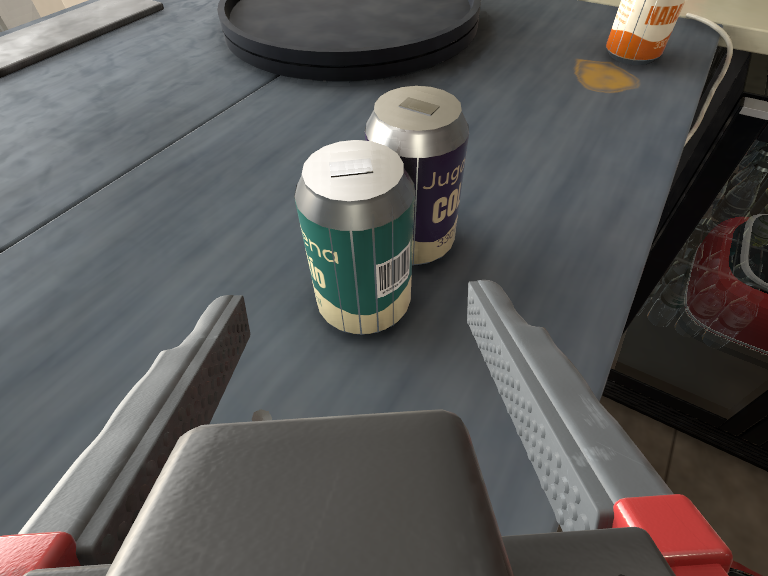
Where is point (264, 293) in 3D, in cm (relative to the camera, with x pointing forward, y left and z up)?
(33.6, 8.8, -0.4)

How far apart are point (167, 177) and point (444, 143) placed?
289mm

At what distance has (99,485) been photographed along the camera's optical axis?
8.3cm

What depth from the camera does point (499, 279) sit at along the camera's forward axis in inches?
13.39

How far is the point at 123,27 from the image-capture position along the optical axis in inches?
26.24

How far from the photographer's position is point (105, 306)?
1.085 feet

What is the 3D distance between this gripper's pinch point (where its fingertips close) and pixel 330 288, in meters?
0.106

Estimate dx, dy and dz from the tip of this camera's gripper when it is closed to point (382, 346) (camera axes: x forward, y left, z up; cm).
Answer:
(13.6, -0.9, -3.2)

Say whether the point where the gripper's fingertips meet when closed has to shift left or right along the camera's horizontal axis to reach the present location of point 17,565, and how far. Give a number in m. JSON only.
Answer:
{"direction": "left", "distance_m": 0.044}

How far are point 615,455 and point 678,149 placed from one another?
1.524 feet

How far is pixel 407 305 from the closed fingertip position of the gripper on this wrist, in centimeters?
14.4

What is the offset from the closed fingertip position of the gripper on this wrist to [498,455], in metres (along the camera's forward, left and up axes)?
(0.088, -0.074, -0.087)

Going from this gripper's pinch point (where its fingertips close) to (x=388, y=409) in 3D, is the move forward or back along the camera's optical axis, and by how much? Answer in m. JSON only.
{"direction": "forward", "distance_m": 0.107}

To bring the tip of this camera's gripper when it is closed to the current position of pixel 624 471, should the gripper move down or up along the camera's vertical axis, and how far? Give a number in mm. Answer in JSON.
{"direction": "down", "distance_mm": 25}

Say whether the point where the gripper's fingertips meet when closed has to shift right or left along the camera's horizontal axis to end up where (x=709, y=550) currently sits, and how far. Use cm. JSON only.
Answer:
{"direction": "right", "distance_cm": 5.6}

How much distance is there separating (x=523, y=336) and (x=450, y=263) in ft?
0.751

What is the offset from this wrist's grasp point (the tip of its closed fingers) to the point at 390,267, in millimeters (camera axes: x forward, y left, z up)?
(92, -13, 19)

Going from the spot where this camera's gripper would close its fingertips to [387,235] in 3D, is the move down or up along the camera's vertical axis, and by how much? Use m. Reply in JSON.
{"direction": "up", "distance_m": 0.035}

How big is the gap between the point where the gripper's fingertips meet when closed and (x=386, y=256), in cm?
8.7

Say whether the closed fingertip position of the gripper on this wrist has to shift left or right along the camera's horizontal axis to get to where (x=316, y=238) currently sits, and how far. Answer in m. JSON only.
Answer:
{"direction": "left", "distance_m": 0.027}
